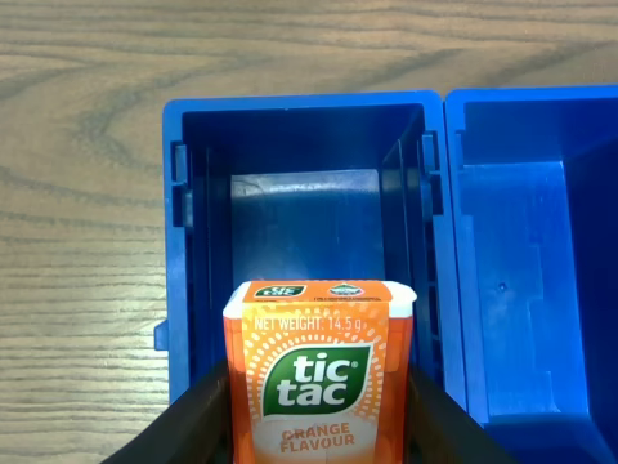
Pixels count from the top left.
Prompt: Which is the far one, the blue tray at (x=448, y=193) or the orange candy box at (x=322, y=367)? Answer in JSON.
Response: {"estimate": "blue tray"}

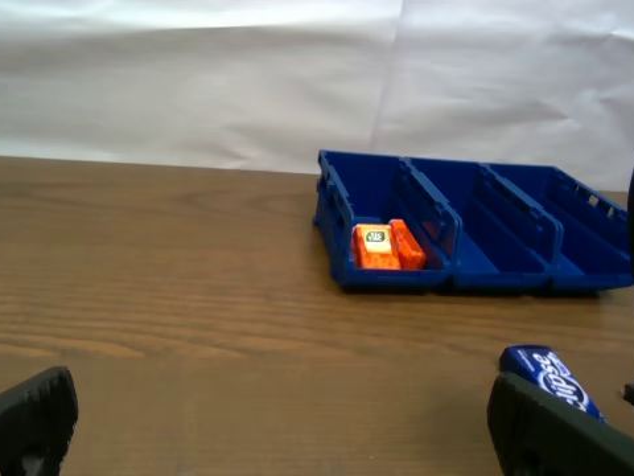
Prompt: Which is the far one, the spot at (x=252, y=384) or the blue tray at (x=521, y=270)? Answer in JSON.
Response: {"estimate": "blue tray at (x=521, y=270)"}

